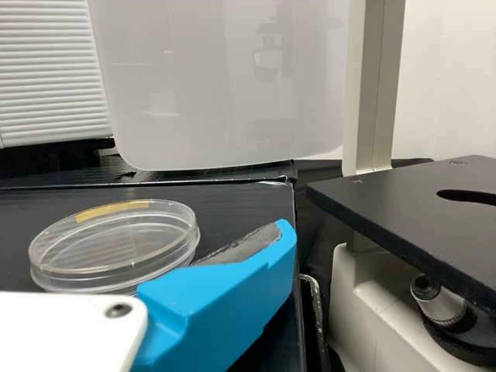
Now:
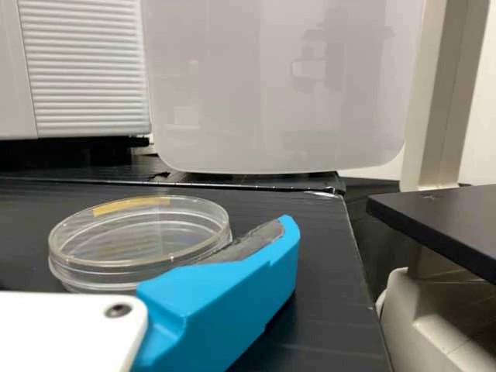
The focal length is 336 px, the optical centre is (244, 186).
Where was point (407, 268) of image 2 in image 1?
[346, 243]
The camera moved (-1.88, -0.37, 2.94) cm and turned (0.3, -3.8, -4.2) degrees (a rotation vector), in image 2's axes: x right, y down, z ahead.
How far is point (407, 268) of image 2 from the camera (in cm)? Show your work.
In image 1: (346, 243)
Lens distortion: small
Corrected for the turn = (346, 243) rotated by (-0.3, 3.8, 4.2) degrees = (366, 254)
Shift in x = 366 - 407 = -41 px
Pixels from centre = 366 - 244 = 122 px
Depth = (focal length × move right - pixels from centre × move ahead) / shift = (336 × (-1.88) - 122 × 2.94) / (-41) = (-631.68 - 358.68) / (-41) = -990.36 / (-41) = 24.2 cm
